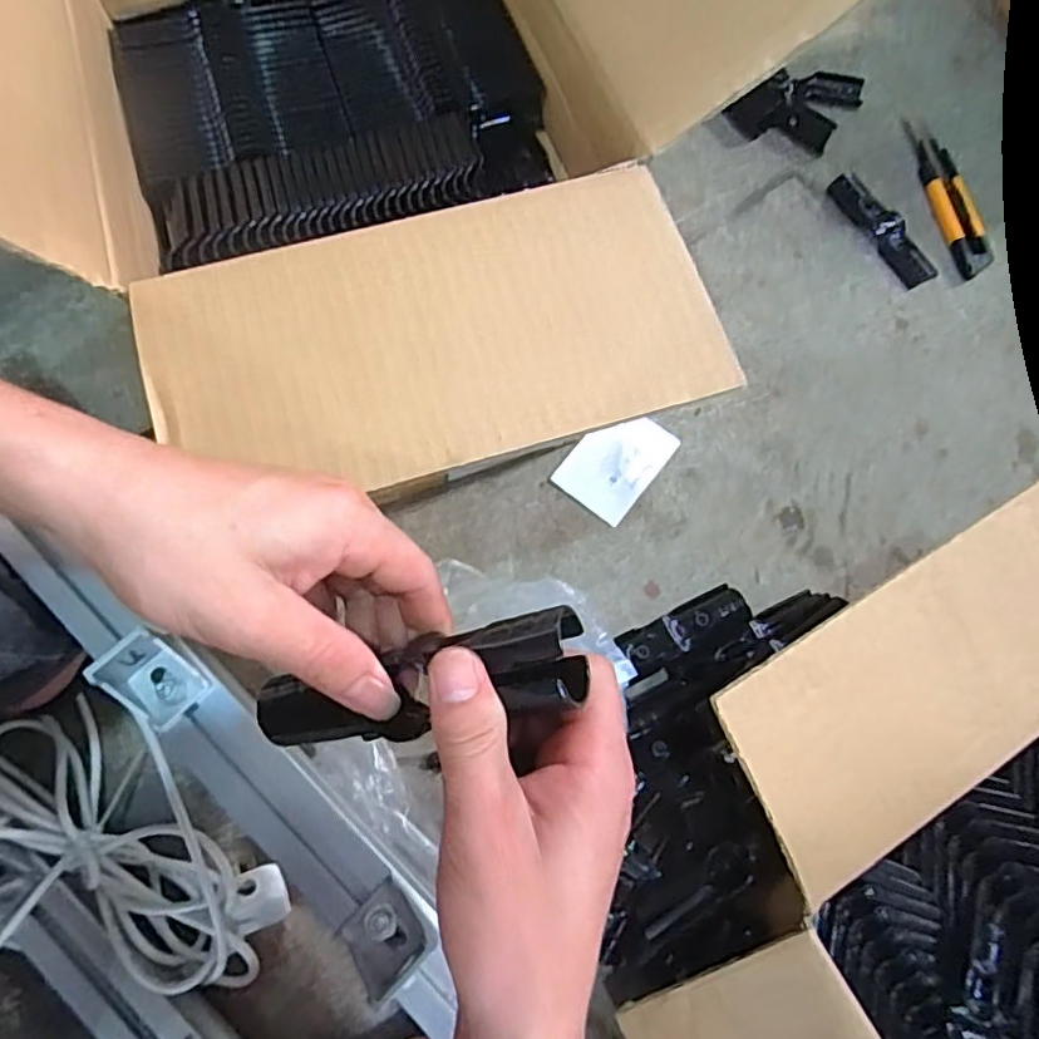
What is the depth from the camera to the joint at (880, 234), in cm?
68.2
